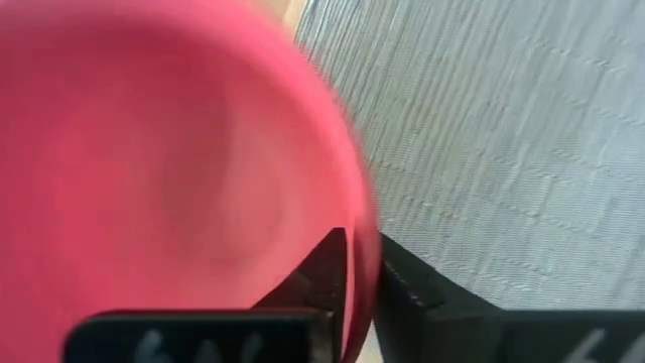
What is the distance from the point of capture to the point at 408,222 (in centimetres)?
16.2

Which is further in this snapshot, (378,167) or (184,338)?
(378,167)

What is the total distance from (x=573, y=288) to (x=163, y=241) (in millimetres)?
196

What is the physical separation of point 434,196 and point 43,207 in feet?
0.564

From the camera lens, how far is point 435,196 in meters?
0.163

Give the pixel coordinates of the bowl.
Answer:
(262, 202)

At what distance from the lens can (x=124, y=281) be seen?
140 mm

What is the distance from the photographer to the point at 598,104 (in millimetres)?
153

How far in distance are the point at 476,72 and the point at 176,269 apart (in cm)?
16.7

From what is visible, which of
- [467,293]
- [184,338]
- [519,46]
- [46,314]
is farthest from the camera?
[519,46]

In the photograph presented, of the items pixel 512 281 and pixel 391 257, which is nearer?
pixel 391 257

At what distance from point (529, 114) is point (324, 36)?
0.348 feet

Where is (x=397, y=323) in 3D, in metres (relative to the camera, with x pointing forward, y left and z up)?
(0.068, -0.015, -0.029)

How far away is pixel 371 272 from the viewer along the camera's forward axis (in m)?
0.084

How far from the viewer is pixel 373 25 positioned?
6.19 inches

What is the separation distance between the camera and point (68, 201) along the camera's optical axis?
135mm

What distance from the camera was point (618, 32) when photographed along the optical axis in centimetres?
14.9

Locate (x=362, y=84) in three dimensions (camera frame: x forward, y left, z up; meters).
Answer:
(0.160, -0.018, 0.049)
